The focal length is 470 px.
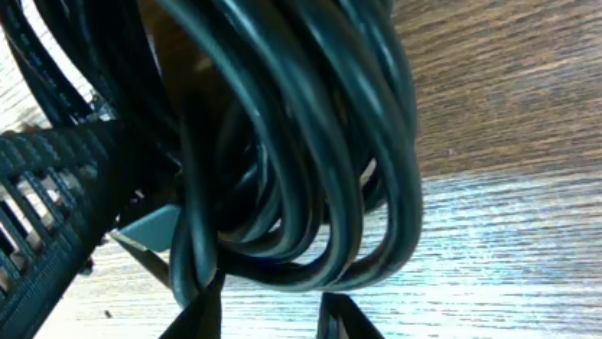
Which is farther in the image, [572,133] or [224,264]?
[224,264]

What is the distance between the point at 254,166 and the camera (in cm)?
11.2

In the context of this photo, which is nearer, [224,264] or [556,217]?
[556,217]

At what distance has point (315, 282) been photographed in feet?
0.34

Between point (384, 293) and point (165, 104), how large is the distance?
7.9cm

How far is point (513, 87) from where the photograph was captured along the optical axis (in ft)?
0.31

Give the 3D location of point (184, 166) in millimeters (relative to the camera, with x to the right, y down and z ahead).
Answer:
(-29, -1, 114)

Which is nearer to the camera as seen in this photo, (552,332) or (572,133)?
(572,133)

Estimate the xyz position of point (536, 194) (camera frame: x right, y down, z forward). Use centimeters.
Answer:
(4.9, 0.5, 10.0)

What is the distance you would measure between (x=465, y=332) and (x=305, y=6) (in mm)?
95

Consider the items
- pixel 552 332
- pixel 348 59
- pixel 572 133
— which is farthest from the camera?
pixel 552 332

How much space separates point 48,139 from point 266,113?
2.57 inches

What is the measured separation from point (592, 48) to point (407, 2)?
3.4cm

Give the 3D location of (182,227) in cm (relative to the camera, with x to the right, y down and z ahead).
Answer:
(-2.9, 1.4, 11.4)

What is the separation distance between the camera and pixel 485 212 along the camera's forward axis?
10.7cm

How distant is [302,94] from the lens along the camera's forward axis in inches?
2.84

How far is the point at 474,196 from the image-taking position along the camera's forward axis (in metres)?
0.11

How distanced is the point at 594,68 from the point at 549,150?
0.02 meters

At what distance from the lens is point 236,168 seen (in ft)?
0.38

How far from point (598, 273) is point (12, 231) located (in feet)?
0.41

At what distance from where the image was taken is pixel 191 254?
11.3cm

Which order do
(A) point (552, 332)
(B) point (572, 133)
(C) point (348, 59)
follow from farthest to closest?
1. (A) point (552, 332)
2. (B) point (572, 133)
3. (C) point (348, 59)

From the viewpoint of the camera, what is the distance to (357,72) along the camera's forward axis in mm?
72
